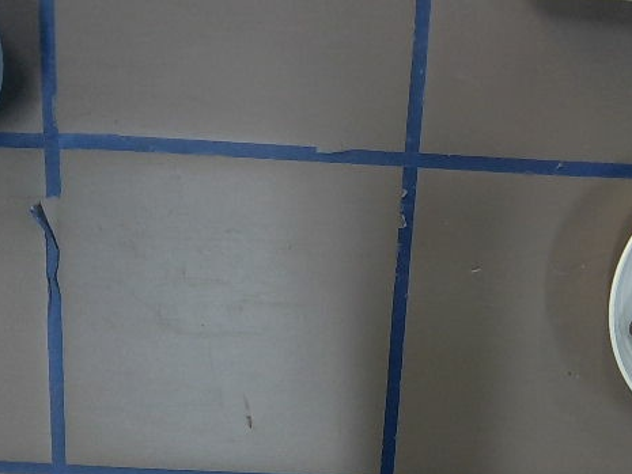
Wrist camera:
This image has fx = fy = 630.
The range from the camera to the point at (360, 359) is 44.7 cm.
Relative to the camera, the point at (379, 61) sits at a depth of 42.0 cm.
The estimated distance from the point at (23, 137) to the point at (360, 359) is 27.3 cm.
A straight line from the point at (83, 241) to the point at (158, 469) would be 17.5 cm long.
